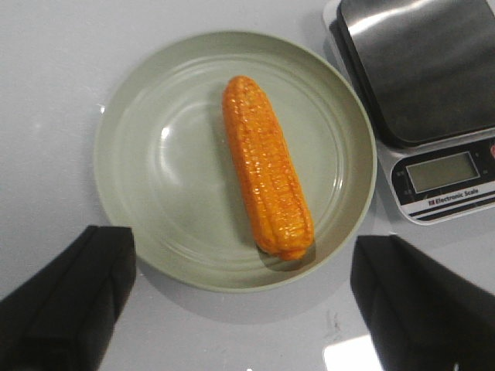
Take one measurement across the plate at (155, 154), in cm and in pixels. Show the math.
Physical span ≈ 19.2 cm
Edge pixels: (153, 54), (318, 266)
Apparent span = sqrt((318 - 153)^2 + (266 - 54)^2) = 269 px
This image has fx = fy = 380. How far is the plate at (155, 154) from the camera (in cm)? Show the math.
Distance from the camera = focal length * physical span / apparent span = 380 * 19.2 / 269 = 27.1 cm
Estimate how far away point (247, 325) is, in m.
0.257
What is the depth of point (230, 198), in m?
0.275
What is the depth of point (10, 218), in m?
0.263
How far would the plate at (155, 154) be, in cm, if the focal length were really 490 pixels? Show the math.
Distance from the camera = focal length * physical span / apparent span = 490 * 19.2 / 269 = 35.0 cm
